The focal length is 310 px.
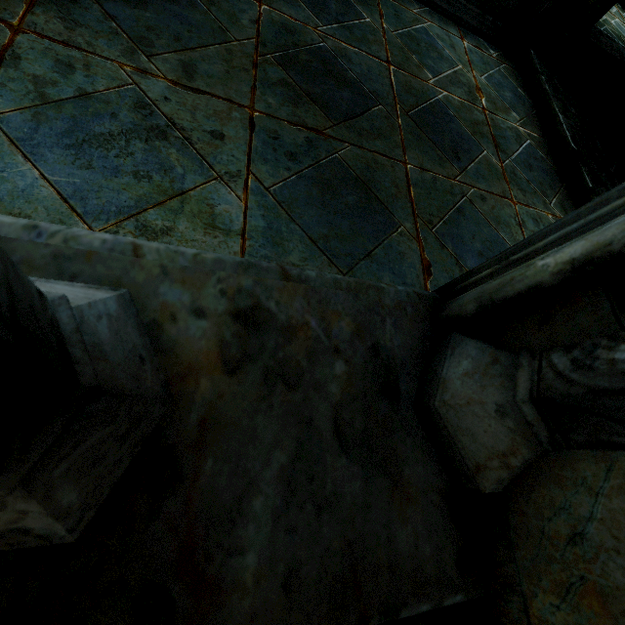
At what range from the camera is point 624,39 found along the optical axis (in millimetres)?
5531

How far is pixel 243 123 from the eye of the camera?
221 cm

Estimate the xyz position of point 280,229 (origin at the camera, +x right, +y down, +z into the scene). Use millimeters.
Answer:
(-205, -539, 2016)

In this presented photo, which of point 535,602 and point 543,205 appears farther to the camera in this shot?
point 543,205

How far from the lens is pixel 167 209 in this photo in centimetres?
177

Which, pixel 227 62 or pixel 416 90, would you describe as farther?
pixel 416 90

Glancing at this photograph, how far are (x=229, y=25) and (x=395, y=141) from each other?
1644mm

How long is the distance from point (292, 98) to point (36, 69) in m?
1.62

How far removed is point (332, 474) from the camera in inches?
25.8

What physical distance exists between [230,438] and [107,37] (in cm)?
273

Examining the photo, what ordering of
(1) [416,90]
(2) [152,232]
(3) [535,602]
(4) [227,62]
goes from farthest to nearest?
(1) [416,90] > (4) [227,62] > (2) [152,232] > (3) [535,602]

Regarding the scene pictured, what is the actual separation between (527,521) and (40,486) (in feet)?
2.72

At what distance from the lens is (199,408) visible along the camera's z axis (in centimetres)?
60

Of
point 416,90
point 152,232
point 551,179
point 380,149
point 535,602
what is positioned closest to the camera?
point 535,602

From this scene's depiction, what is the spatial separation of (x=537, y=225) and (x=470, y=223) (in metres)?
1.04

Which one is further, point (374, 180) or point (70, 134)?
point (374, 180)

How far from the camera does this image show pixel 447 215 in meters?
2.75

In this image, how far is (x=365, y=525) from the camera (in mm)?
645

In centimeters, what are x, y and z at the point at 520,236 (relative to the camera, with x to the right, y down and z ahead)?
(204, -74, 307)

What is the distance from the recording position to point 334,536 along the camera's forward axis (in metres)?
0.62

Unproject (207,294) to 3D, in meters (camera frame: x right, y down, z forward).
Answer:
(-0.23, -0.04, 0.69)

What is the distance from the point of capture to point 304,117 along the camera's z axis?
248cm

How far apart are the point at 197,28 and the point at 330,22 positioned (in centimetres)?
149
